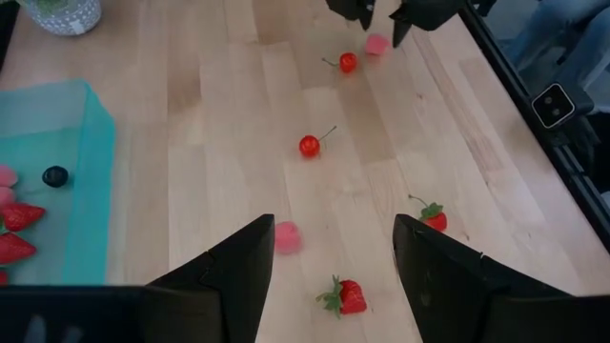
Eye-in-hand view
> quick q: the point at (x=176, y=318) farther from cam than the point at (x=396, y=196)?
No.
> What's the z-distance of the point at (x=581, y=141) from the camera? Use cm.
36.1 cm.
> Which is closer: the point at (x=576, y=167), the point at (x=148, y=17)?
The point at (x=576, y=167).
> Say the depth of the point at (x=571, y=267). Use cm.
32.7 cm.
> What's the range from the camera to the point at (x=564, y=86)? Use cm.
36.1 cm.
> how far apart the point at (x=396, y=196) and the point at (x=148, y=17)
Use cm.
48.6 cm.
